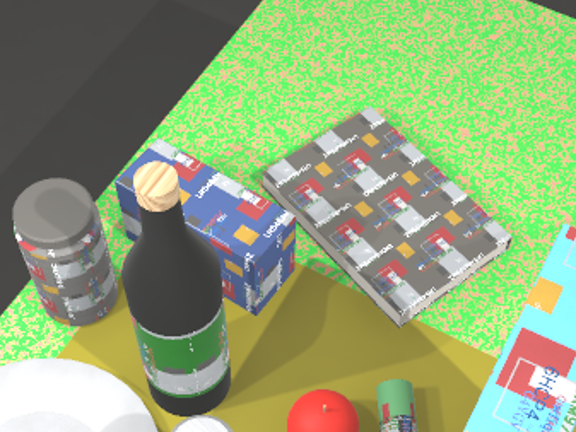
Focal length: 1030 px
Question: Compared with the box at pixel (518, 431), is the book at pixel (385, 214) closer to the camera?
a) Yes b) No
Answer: b)

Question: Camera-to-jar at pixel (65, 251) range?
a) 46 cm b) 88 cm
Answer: b)

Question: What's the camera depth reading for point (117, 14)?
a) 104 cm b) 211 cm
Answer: b)

